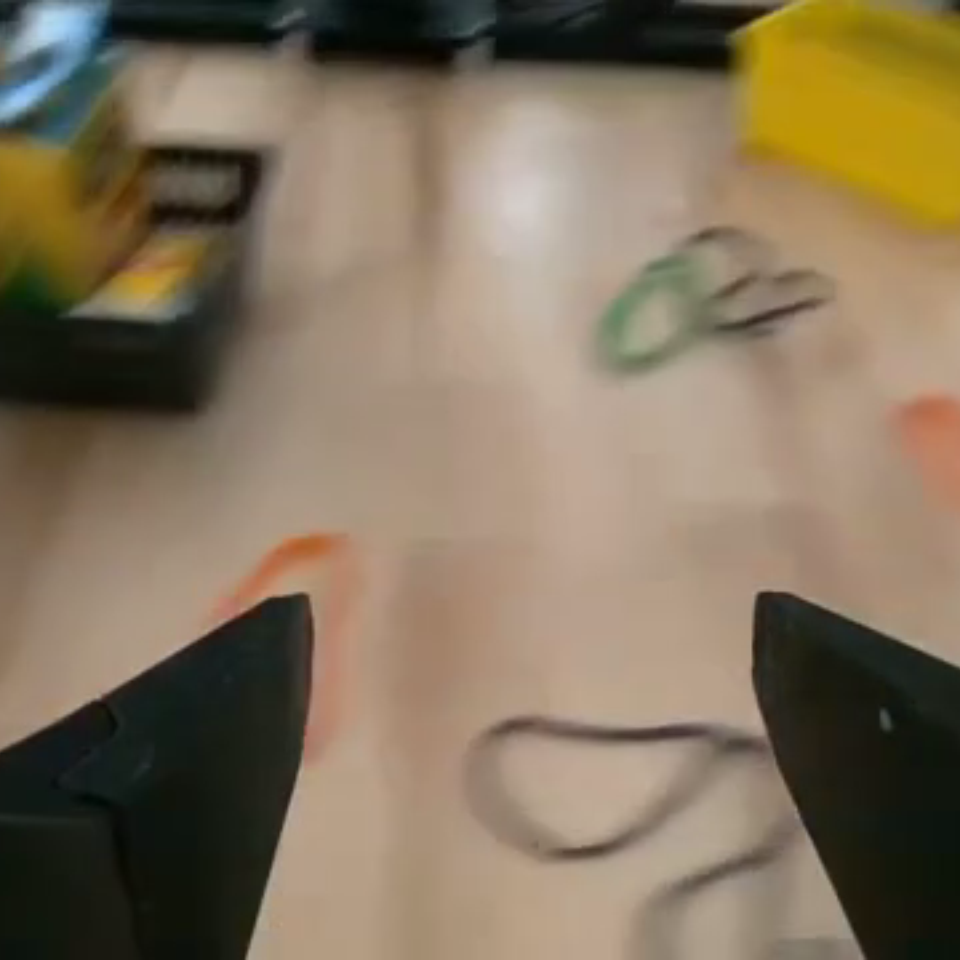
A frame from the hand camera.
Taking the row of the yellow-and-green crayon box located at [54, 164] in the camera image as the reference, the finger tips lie below it.
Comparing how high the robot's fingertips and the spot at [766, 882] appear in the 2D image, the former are higher.
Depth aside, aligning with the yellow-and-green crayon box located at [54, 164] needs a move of 12.6 centimetres to the left and 5.9 centimetres up.
